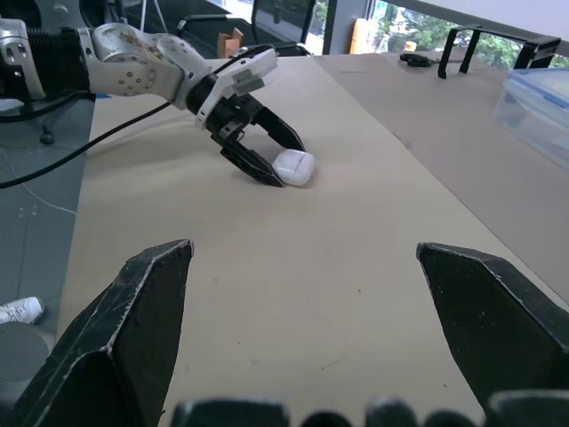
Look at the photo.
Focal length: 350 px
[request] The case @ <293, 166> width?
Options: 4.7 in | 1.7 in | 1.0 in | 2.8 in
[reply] 1.7 in
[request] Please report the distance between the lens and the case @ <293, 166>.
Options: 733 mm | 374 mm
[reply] 374 mm
